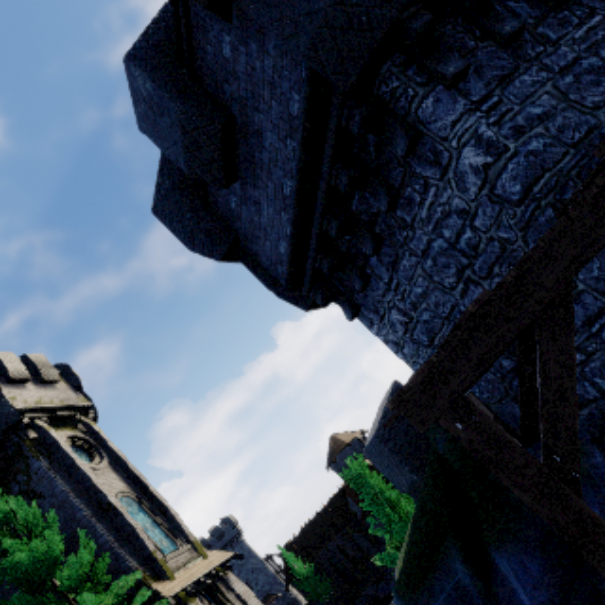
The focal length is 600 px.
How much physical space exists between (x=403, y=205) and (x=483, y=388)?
10.3 feet

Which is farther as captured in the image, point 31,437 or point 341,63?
point 31,437

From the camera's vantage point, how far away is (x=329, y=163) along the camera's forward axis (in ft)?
26.0

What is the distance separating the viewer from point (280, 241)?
33.1ft

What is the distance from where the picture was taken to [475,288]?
785 cm

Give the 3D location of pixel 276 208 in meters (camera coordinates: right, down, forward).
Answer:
(-0.37, -1.36, 9.54)

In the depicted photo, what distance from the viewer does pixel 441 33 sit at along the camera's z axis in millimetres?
7203

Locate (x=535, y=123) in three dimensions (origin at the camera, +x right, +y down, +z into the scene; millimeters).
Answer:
(2498, -1856, 6653)

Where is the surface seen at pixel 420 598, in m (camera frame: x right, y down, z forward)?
(1.39, 3.50, 6.69)

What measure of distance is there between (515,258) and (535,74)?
201 cm

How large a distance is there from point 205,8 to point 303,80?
4.28ft

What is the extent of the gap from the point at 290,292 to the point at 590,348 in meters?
5.50

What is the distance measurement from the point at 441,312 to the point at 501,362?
1.11 meters

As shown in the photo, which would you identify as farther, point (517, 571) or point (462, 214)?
point (462, 214)

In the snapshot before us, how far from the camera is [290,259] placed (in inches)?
400

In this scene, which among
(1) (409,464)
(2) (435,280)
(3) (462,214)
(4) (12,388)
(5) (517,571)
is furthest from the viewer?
(4) (12,388)

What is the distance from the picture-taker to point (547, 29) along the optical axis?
741 cm

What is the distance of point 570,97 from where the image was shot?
6.89m

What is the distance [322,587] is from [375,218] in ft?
201

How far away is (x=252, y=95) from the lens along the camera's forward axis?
26.9ft

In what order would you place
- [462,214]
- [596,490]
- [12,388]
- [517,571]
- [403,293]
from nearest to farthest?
[517,571] < [596,490] < [462,214] < [403,293] < [12,388]

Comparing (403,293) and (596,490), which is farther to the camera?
(403,293)

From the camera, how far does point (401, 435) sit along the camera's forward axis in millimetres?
11523
